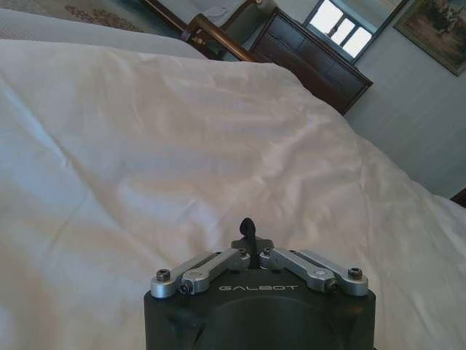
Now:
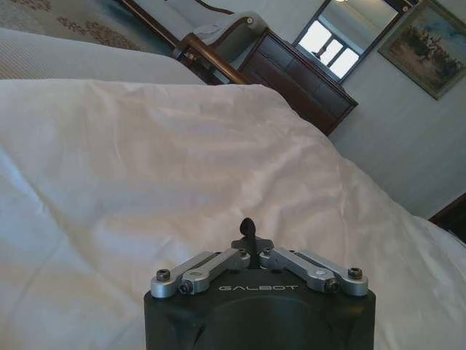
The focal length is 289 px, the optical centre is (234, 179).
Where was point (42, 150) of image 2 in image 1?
[62, 107]
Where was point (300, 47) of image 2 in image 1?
[311, 27]
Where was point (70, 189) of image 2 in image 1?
[92, 147]
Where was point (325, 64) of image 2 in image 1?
[338, 43]
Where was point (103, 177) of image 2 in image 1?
[124, 137]
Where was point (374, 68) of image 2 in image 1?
[389, 45]
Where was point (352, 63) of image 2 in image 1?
[366, 41]
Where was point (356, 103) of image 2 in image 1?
[371, 83]
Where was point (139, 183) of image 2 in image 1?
[160, 146]
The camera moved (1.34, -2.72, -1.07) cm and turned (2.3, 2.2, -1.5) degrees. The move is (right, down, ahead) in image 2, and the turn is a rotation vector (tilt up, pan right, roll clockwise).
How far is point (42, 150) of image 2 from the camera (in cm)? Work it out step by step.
Same point in image 1: (62, 107)
Lens distortion: small
Without the rotation = (62, 107) rotated by (-2.3, -2.2, 1.5) degrees = (50, 113)
Shift in y = 113 - 150 = -37 px
Pixels from centre = 113 - 179 = -66 px
Depth = (focal length × move down - pixels from centre × move ahead) / shift = (289 × (-2.72) - (-66) × (-1.07)) / (-37) = (-786.08 - 70.62) / (-37) = -856.7 / (-37) = 23.2 cm
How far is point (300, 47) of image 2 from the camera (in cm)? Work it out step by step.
Same point in image 1: (311, 27)
Lens distortion: small
Without the rotation = (311, 27) rotated by (-2.3, -2.2, 1.5) degrees = (302, 45)
Shift in x = 302 - 300 = 2 px, too small to triangulate
Depth ≈ 306.1 cm
